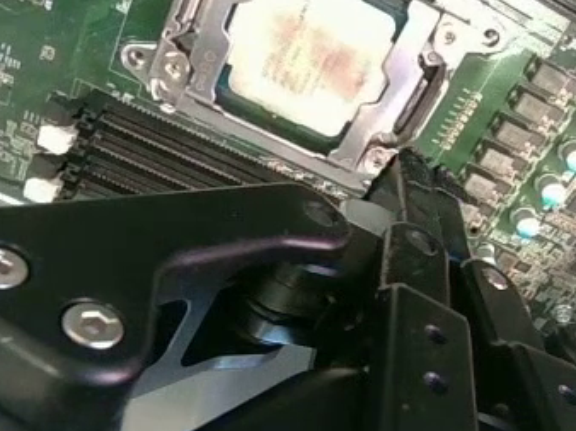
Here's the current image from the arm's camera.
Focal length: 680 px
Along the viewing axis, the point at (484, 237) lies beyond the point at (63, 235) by 15.3 cm.
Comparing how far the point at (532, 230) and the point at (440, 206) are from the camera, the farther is the point at (532, 230).
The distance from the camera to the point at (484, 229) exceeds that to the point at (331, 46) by 3.4 cm.
